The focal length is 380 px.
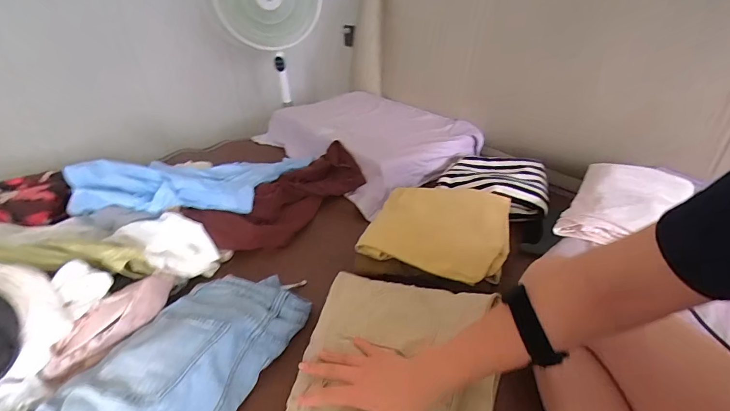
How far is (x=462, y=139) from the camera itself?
1.054 metres

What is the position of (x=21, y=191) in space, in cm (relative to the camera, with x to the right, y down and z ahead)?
(-86.5, -3.6, 94.5)

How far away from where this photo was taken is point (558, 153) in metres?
1.097

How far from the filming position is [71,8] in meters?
1.374

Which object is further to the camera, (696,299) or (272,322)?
(272,322)

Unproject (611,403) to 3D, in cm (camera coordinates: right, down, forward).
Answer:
(29.5, 23.7, 44.9)

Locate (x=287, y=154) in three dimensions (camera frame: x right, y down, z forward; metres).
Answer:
(-0.253, -0.165, 1.222)

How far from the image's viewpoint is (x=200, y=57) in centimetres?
146.2

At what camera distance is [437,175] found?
0.981m

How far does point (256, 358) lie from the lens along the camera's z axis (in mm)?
519

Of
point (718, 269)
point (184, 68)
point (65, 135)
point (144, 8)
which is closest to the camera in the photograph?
point (718, 269)

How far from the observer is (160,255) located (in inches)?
26.03

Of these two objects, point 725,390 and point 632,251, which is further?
point 725,390

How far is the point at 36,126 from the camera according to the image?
169.2cm

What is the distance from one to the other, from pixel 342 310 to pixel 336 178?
1.453 ft

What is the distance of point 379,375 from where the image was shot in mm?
429

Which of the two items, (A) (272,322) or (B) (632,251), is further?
(A) (272,322)

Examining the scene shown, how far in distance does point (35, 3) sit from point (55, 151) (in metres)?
0.701

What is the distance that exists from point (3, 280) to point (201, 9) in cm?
101.0

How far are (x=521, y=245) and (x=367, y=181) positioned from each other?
0.383 m

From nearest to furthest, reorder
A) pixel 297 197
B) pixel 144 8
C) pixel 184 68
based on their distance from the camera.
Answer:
pixel 297 197, pixel 144 8, pixel 184 68

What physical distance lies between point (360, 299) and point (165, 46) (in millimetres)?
1371

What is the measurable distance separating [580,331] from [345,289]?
0.357 meters
